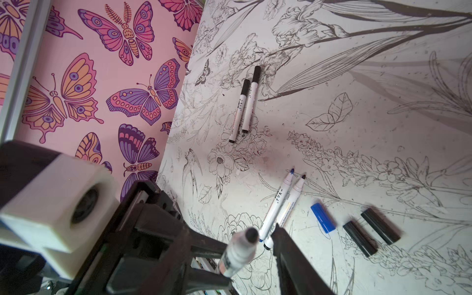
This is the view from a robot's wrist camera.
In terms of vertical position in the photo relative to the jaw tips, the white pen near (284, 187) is further up.
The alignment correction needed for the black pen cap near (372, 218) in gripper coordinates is 15.9cm right and 6.5cm down.
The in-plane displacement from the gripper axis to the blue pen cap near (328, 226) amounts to 12.5cm right and 9.5cm down.
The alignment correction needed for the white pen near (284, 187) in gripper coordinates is 8.5cm right and 8.7cm down.
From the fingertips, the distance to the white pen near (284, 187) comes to 18.5cm.
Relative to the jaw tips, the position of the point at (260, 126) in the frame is higher.
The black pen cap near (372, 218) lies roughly 18.4cm from the fingertips.
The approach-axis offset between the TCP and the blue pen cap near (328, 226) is 8.1cm.
